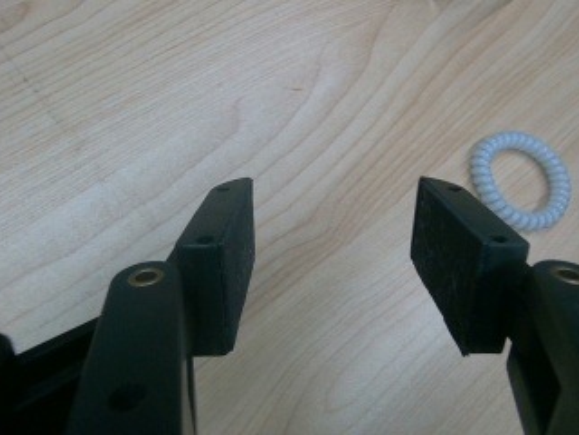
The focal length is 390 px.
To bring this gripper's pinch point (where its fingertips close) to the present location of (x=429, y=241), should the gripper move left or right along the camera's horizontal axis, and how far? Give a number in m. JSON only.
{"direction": "right", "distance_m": 0.020}

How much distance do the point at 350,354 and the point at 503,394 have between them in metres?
0.070

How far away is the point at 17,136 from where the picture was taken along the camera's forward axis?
16.8 cm

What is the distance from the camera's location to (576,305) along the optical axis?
2.46 inches

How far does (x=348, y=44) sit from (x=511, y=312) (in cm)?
17.0

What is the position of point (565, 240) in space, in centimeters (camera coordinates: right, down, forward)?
(13.9, 1.1, 18.9)

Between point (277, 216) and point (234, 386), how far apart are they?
0.230ft

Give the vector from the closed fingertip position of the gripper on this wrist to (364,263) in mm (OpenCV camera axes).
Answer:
(17, 18, 60)

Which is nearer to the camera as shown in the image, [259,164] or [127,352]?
[127,352]

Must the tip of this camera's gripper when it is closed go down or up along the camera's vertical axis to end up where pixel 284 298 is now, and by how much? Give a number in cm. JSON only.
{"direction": "down", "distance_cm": 3.1}

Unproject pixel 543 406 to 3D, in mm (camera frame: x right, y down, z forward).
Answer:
(43, 32, 63)

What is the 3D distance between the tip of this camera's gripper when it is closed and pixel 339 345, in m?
0.070

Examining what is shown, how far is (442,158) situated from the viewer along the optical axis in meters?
0.193

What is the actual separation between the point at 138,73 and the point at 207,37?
1.51 inches

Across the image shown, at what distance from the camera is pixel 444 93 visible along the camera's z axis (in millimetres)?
205

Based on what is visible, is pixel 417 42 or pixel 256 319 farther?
pixel 417 42

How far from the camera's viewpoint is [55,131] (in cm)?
17.1

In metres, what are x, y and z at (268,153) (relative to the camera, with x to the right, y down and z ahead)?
(-0.009, -0.029, 0.181)

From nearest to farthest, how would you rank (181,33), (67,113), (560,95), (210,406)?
1. (210,406)
2. (67,113)
3. (181,33)
4. (560,95)

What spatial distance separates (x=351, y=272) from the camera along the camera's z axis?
0.169m

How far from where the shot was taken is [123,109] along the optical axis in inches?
7.00

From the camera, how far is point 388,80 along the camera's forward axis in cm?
20.2

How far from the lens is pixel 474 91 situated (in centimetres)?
20.8

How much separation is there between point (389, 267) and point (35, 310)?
0.141 m

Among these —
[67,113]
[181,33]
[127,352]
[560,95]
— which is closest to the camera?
[127,352]
